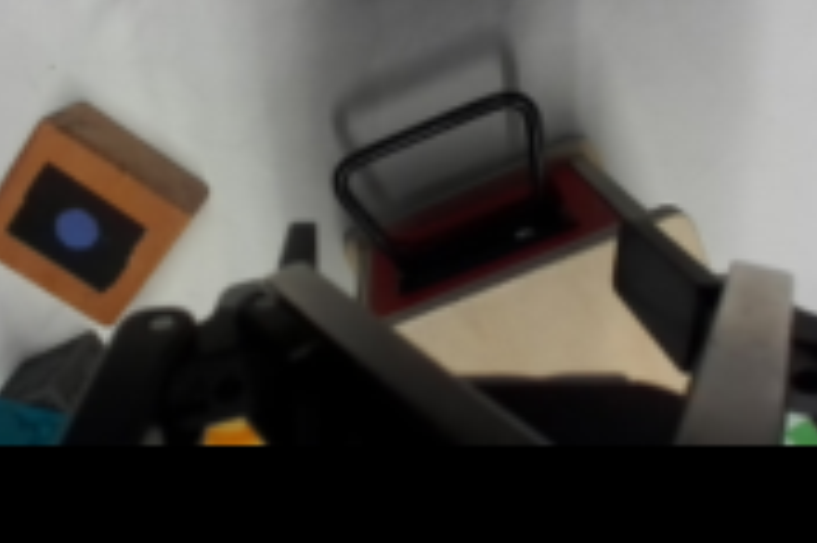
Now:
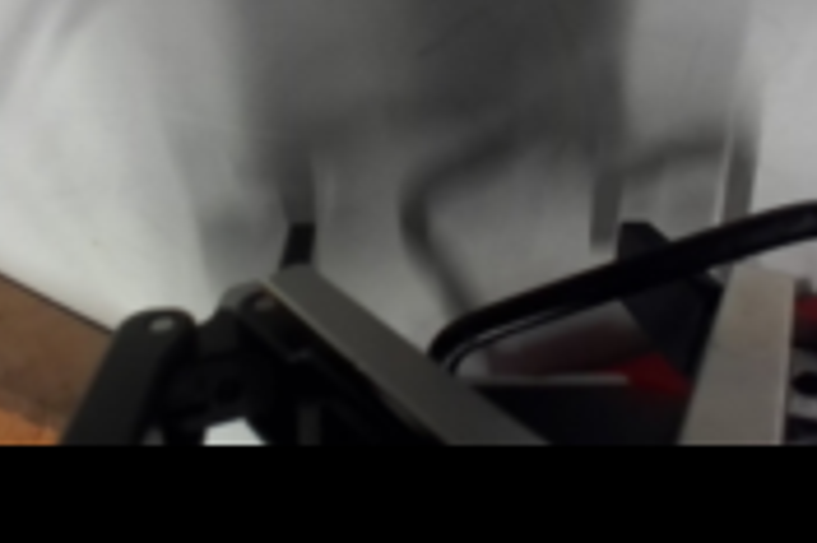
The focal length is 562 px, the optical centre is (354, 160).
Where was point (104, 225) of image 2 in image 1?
[159, 81]
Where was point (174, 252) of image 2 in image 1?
[195, 100]
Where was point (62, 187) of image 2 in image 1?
[139, 58]
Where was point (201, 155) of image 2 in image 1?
[213, 42]
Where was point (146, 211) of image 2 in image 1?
[182, 74]
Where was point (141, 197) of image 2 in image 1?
[180, 65]
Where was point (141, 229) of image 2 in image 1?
[178, 85]
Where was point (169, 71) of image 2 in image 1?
out of view
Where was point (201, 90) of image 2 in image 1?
[215, 6]
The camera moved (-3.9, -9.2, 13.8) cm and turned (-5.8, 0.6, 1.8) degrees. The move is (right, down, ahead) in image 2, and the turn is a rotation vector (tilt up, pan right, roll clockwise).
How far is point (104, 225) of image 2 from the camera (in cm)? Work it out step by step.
Same point in image 1: (159, 81)
Lens distortion: small
With the camera's turn undone = (159, 81) rotated by (5.8, -0.6, -1.8) degrees = (145, 28)
Disparity in y = 28 - 225 = -197 px
Pixels from centre = 28 - 160 = -132 px
Depth = (focal length * move down - pixels from centre * move ahead) / disparity = (562 * (-9.2) - (-132) * 13.8) / (-197) = (-5170.4 - (-1821.6)) / (-197) = -3348.8 / (-197) = 17.0 cm
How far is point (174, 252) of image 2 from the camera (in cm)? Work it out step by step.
Same point in image 1: (195, 100)
Lens distortion: small
With the camera's turn undone = (195, 100) rotated by (5.8, -0.6, -1.8) degrees = (183, 47)
Disparity in y = 47 - 252 = -205 px
Pixels from centre = 47 - 160 = -113 px
Depth = (focal length * move down - pixels from centre * move ahead) / disparity = (562 * (-9.2) - (-113) * 13.8) / (-205) = (-5170.4 - (-1559.4)) / (-205) = -3611 / (-205) = 17.6 cm
